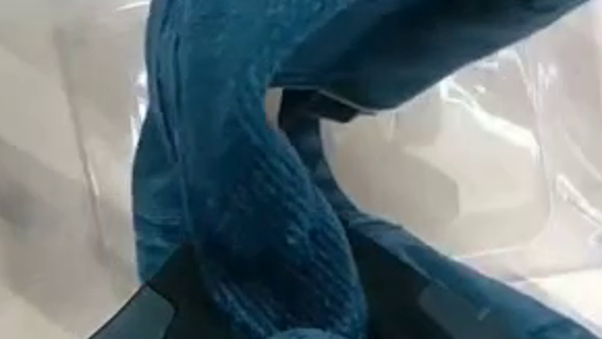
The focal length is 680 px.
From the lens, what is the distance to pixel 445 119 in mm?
273

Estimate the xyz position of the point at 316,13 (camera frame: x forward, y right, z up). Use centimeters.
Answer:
(8.5, 0.2, 2.0)

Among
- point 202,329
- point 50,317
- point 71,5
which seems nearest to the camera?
point 202,329

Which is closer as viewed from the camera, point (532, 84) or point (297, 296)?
point (297, 296)

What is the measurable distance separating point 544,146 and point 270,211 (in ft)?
0.715

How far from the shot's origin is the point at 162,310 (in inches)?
2.72

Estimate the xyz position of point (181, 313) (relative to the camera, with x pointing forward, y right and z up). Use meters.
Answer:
(0.069, -0.012, -0.014)

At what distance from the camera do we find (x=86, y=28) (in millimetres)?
264

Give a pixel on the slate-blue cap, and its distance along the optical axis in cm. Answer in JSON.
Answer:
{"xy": [283, 292], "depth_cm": 7.9}

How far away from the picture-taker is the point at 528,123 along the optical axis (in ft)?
0.895

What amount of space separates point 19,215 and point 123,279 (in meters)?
0.052

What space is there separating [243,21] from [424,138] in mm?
199

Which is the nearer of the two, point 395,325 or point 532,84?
point 395,325

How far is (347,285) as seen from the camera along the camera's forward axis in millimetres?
80

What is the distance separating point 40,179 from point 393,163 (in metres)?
0.146

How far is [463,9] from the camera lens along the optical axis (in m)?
0.125

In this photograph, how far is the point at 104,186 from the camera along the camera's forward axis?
277mm

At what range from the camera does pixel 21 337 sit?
28.9 centimetres
